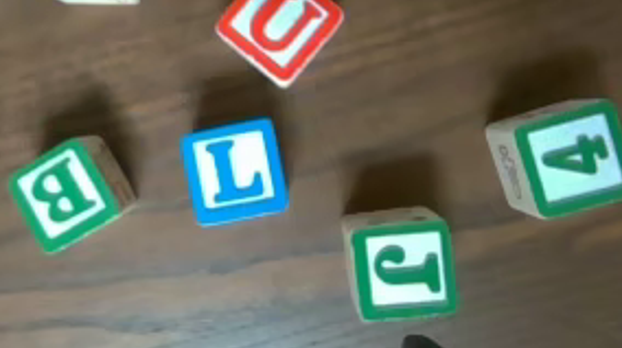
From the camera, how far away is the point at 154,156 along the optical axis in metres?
0.26

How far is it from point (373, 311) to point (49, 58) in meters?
0.15

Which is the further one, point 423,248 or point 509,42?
point 509,42

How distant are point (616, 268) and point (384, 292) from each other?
0.286 feet

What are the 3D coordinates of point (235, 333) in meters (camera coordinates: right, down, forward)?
(-0.029, 0.059, 0.264)

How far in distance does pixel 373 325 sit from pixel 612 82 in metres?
0.12

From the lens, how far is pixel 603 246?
0.880ft

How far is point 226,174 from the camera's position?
0.23m

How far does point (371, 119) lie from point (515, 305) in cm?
8.2

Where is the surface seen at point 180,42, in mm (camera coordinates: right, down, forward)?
(-48, -48, 256)

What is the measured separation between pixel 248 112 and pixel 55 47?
7.7 centimetres

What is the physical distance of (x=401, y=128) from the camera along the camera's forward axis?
0.26 metres

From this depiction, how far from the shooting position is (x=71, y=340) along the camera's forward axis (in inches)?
10.29

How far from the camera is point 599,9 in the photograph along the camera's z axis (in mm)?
262

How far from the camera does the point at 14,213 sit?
25.7 cm

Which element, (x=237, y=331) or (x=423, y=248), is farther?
(x=237, y=331)

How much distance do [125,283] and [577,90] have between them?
0.17 meters

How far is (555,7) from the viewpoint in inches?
10.30

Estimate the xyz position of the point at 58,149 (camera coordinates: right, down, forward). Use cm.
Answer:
(-8.4, -0.8, 22.6)

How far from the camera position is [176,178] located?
259mm
